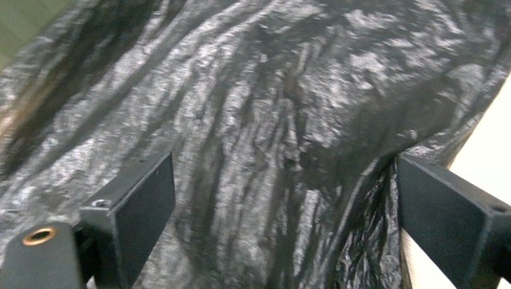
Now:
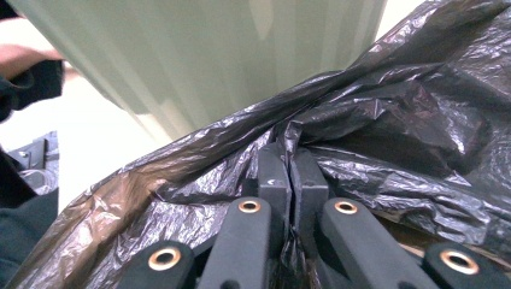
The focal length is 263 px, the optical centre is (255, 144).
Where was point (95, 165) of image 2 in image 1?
out of view
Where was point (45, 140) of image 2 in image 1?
out of view
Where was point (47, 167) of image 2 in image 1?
out of view
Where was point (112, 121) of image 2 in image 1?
out of view
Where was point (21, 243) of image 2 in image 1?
out of view
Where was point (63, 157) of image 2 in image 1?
out of view
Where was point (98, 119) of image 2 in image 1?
out of view
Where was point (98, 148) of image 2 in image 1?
out of view
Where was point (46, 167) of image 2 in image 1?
out of view
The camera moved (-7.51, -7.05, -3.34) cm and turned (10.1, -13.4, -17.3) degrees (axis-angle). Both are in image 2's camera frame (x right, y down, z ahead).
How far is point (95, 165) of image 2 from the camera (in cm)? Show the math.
Match in image 1: out of view, so can't triangulate
Depth by eye ≈ 24.7 cm
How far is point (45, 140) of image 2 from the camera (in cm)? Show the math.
Match in image 1: out of view, so can't triangulate
Depth by eye ≈ 127.2 cm
